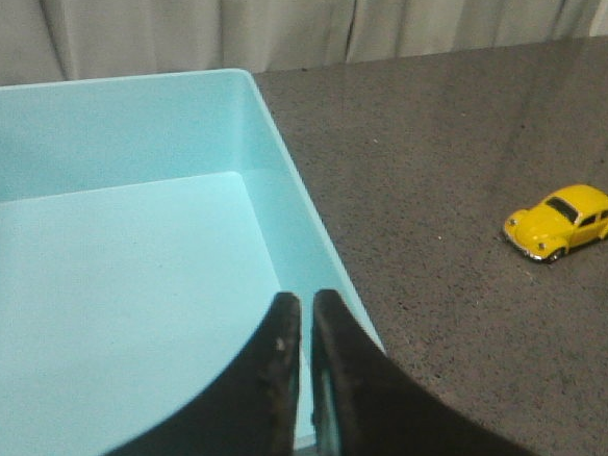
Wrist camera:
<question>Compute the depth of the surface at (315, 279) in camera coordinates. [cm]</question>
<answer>29.6</answer>
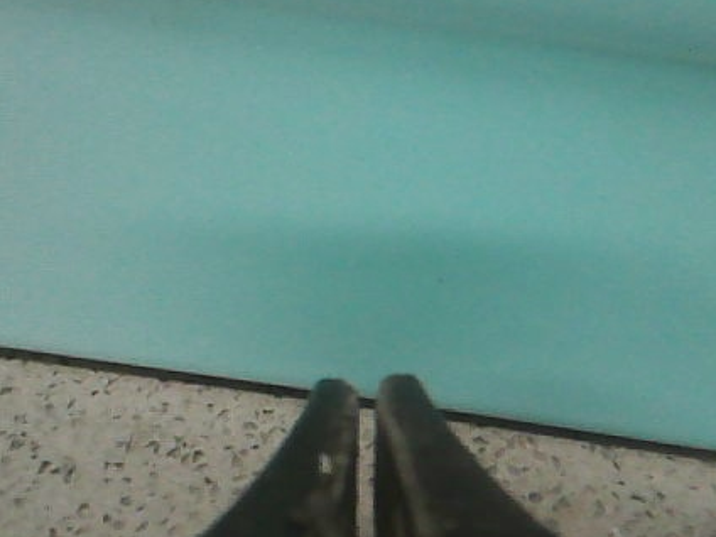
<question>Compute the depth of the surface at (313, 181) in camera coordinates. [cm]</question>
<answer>14.2</answer>
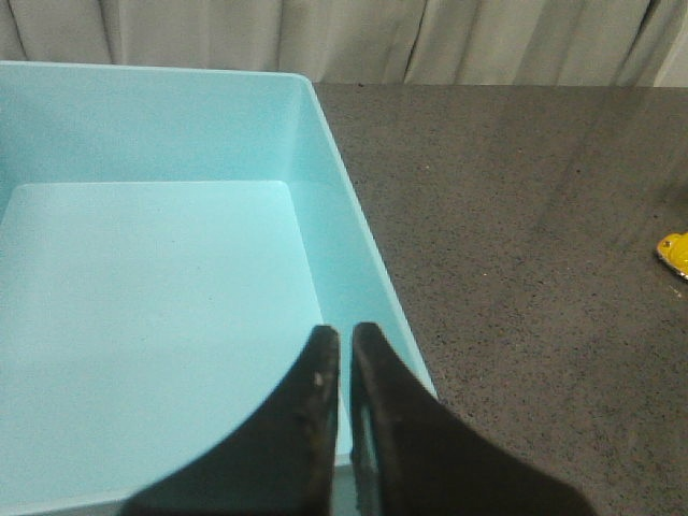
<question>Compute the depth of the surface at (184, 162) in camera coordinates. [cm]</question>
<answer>44.1</answer>
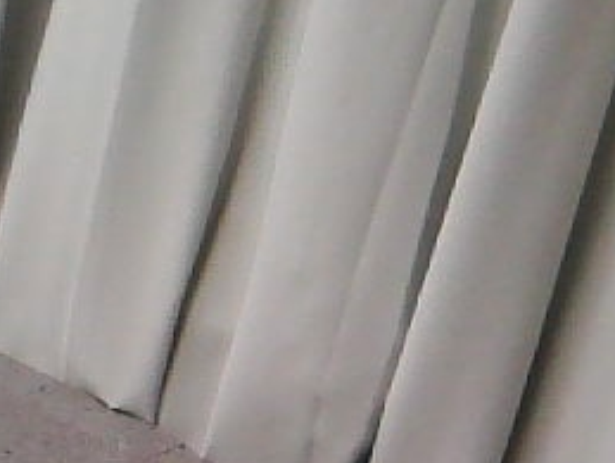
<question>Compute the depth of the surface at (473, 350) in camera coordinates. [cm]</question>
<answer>70.2</answer>
